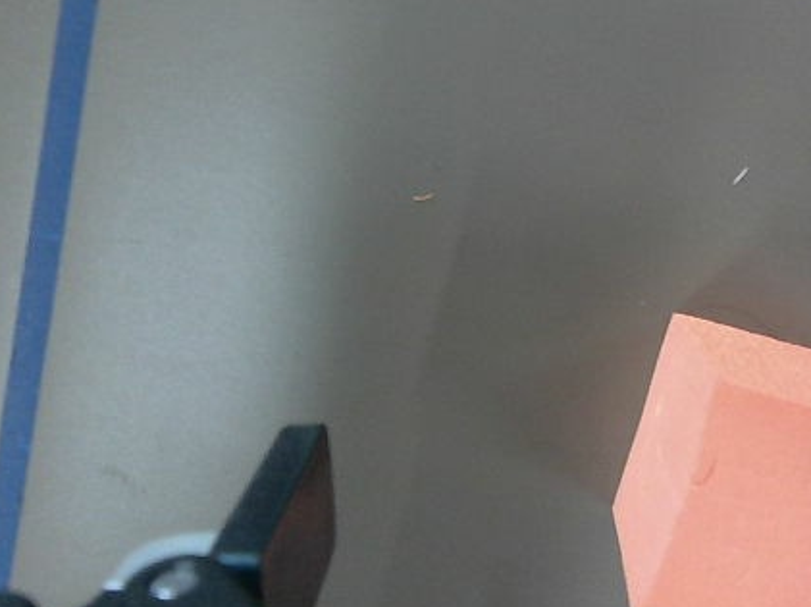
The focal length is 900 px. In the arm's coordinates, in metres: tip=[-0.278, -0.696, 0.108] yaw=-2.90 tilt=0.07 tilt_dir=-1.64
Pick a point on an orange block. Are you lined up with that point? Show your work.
Orange block: at (752, 559)
Where the gripper would land: (575, 317)
Error right in the image ≈ 0.037 m
Error up in the image ≈ -0.043 m
Image right, in the arm's axes = (cos(yaw), sin(yaw)) = (cos(-2.90), sin(-2.90)) = (-0.971, -0.239)
Image up, in the arm's axes = (-sin(yaw), cos(yaw)) = (0.239, -0.971)
Move = error right * image right + error up * image up = 0.037 * (-0.971, -0.239) + (-0.043) * (0.239, -0.971) = (-0.046, 0.033) m
New position = tip + move = (-0.278, -0.696) + (-0.046, 0.033) = (-0.324, -0.663) m
Length of the move = sqrt((-0.046)^2 + 0.033^2) = 0.057 m
Lined up (within 0.02 m)? 0.057 >= 0.02, so no
